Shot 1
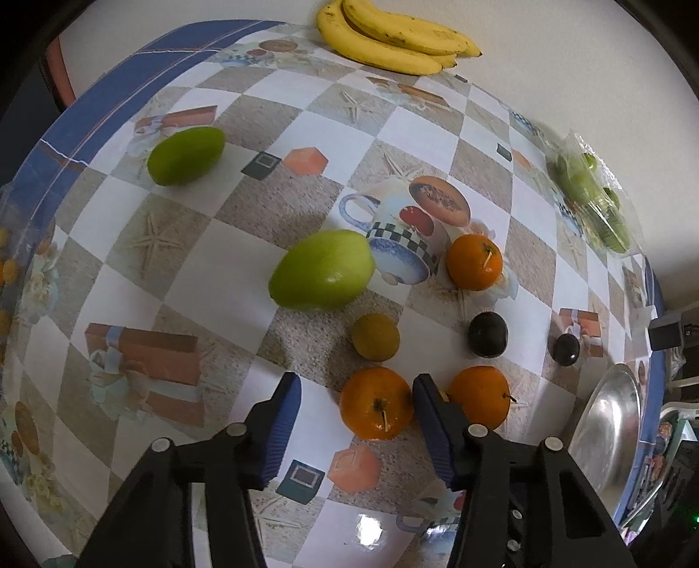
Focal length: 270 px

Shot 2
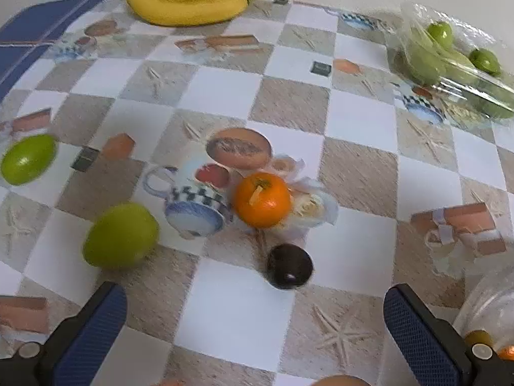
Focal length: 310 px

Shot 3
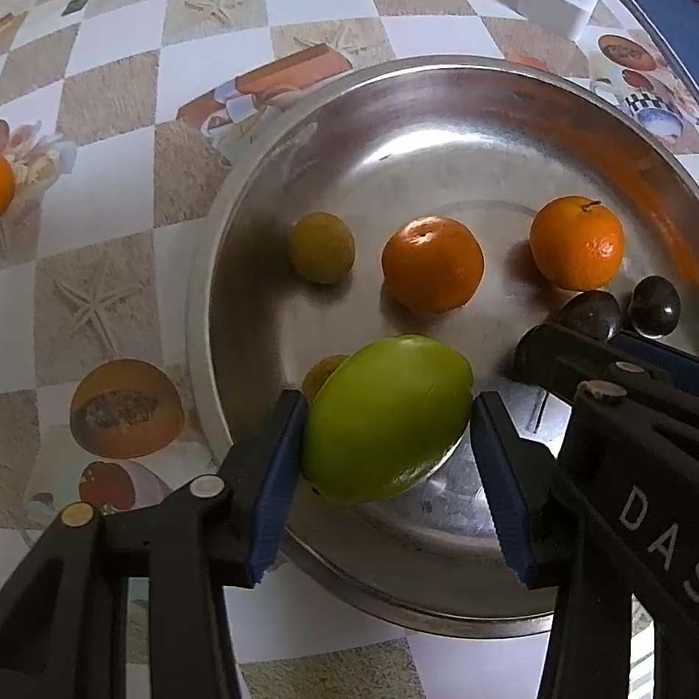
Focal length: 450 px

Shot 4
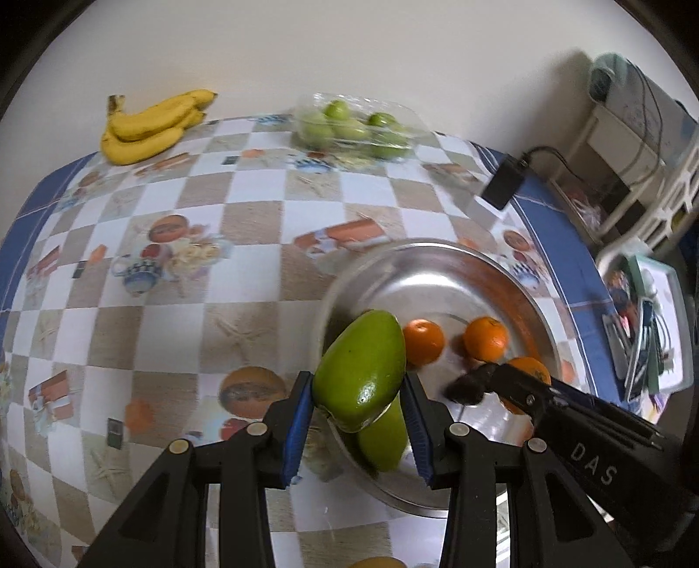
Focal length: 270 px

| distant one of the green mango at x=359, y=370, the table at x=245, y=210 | the table |
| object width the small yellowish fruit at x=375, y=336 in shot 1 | 0.025 metres |
